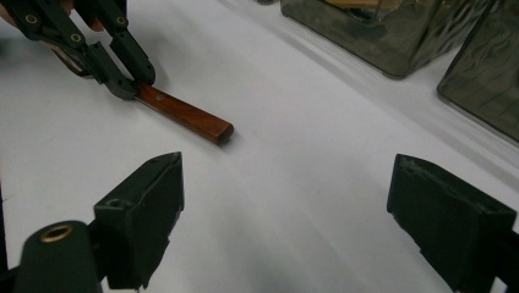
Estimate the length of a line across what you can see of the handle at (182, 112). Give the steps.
Physical size ~ 1.4 cm
Edge pixels: (178, 122), (187, 103)
Apparent size = sqrt((187 - 178)**2 + (122 - 103)**2) = 21 px
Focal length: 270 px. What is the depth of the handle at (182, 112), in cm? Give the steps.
Depth = focal length * physical size / apparent size = 270 * 1.4 / 21 = 18.0 cm
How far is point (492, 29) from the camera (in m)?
0.144
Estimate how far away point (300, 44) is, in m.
0.234
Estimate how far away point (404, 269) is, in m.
0.119
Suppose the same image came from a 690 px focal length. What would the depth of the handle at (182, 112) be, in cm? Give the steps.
Depth = focal length * physical size / apparent size = 690 * 1.4 / 21 = 46.0 cm
